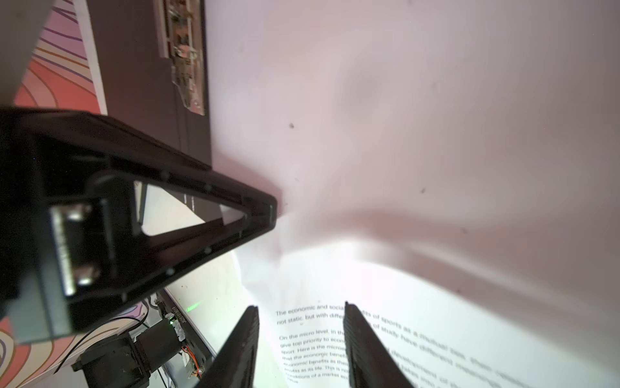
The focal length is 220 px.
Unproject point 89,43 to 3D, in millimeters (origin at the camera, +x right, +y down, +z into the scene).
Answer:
(-341, -232, 357)

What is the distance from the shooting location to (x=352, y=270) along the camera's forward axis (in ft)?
0.422

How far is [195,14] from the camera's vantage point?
0.152 m

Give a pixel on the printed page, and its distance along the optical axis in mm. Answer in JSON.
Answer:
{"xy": [402, 335], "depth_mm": 119}

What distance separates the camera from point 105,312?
7.8 centimetres

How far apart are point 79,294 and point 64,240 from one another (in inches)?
0.71

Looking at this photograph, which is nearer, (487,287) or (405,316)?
(487,287)

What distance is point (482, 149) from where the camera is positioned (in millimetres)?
77

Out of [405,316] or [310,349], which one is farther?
[310,349]

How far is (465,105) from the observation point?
7.6cm

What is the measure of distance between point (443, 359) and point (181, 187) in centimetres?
14.4

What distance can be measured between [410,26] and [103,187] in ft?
0.393

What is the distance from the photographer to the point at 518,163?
7.3 cm

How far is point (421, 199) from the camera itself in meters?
0.094

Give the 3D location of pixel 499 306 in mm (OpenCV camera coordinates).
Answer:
(82, 43, 88)

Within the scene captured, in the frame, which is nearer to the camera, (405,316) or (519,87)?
(519,87)

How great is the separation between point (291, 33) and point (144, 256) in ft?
0.385

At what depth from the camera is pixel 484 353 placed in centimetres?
9.6
